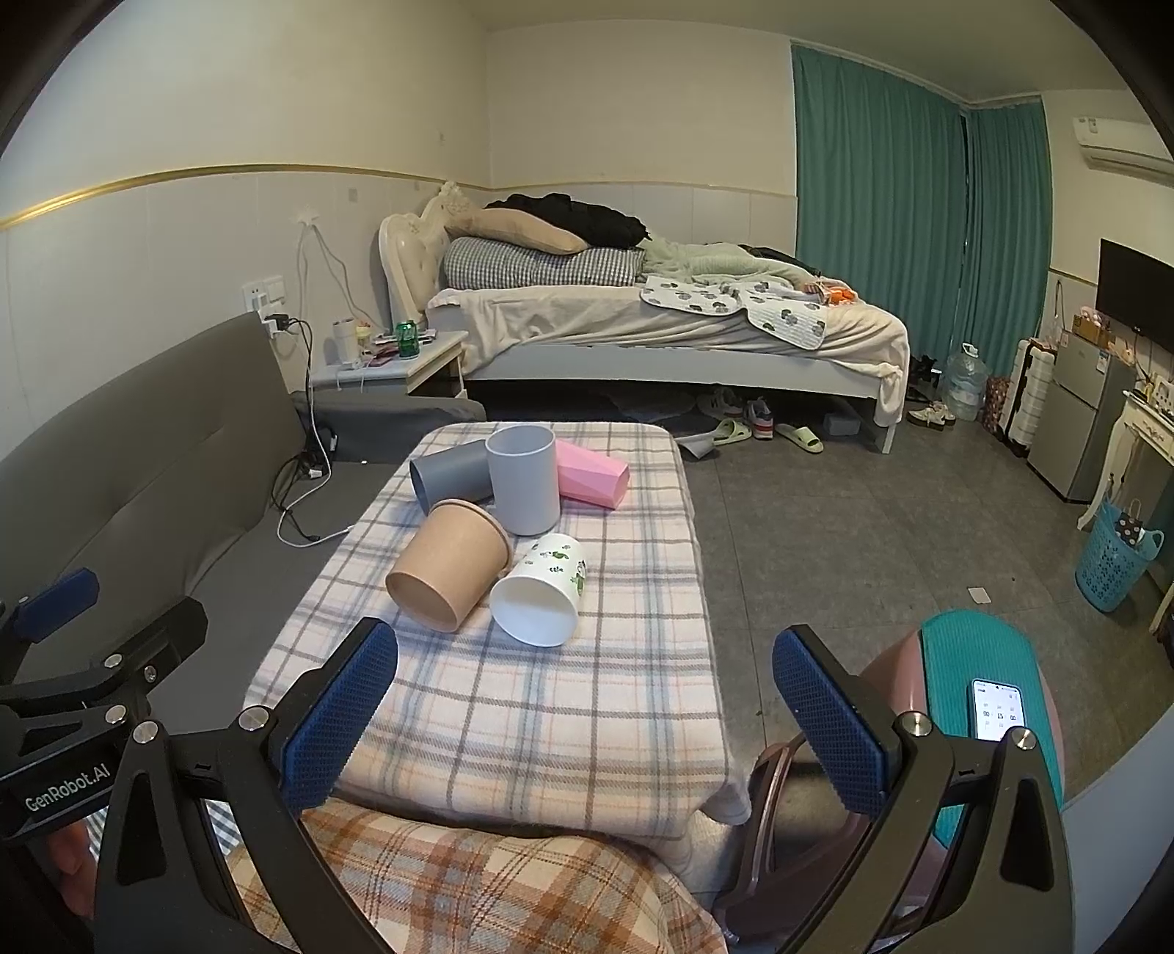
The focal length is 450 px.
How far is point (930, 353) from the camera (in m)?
2.71
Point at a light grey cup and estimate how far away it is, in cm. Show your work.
Position in the image: (523, 478)
Edge pixels: (517, 422), (526, 537)
Span in pixels = sqrt((526 - 517)**2 + (537 - 422)**2) = 115 px
True span ~ 12.2 cm
Depth = focal length * true span / span in pixels = 450 * 12.2 / 115 = 47.7 cm
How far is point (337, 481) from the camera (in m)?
0.97
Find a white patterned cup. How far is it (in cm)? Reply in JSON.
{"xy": [540, 589], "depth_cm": 33.3}
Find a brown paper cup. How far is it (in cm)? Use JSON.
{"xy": [450, 563], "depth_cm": 34.5}
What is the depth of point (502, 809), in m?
0.24
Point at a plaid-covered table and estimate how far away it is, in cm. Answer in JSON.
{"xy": [514, 705], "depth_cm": 30.6}
